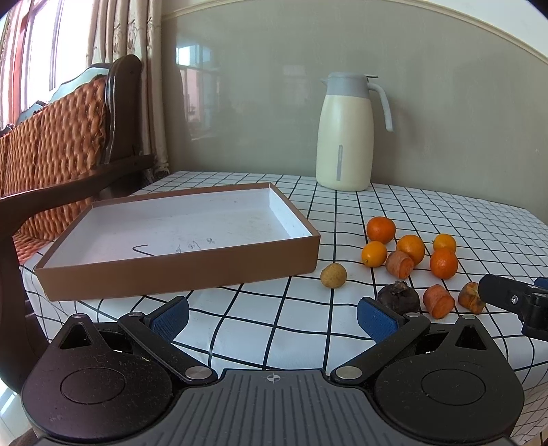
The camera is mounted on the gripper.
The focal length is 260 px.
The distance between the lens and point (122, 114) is 22.8 inches.
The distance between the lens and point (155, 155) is 28.3 inches.
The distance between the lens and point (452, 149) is 21.7 inches.
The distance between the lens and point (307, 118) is 24.6 inches.
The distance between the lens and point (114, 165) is 21.4 inches.
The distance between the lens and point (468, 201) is 20.9 inches.
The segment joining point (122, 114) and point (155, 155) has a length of 7.0 inches.
